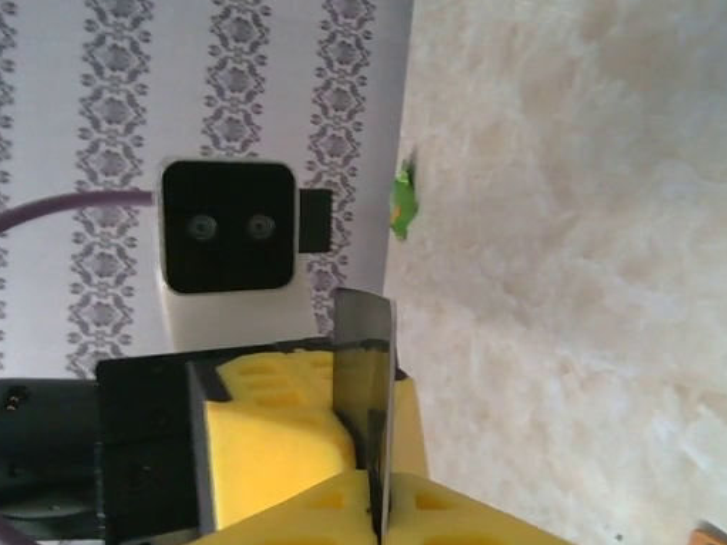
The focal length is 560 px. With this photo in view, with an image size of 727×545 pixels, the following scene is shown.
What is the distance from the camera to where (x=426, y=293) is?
0.608 metres

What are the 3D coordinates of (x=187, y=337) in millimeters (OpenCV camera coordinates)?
(-57, 21, 182)

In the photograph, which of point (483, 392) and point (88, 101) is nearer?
point (483, 392)

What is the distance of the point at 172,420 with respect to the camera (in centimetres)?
16.7

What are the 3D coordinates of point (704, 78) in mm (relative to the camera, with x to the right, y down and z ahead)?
(183, -104, 295)

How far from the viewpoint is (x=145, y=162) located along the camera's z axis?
26.60 inches

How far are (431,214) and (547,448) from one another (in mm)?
291

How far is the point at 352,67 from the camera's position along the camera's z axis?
2.434 ft

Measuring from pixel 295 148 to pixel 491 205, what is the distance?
327 millimetres

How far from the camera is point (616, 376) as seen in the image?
13.27 inches

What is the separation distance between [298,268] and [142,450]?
0.074 meters

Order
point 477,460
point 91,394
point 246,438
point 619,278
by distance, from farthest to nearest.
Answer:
1. point 477,460
2. point 619,278
3. point 91,394
4. point 246,438

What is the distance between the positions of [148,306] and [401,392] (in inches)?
24.57

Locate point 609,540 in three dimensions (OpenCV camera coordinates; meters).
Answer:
(0.151, 0.164, 0.331)

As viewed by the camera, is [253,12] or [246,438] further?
[253,12]

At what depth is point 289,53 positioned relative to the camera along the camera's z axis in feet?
2.347

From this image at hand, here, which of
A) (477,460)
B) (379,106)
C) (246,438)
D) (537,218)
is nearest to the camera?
(246,438)

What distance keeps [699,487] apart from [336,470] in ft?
0.852

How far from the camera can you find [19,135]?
2.070 ft

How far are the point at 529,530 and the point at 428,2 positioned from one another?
0.688m

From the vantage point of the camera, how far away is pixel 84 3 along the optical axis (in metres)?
0.640

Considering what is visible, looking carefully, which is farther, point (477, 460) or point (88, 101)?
point (88, 101)

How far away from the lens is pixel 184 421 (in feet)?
0.553
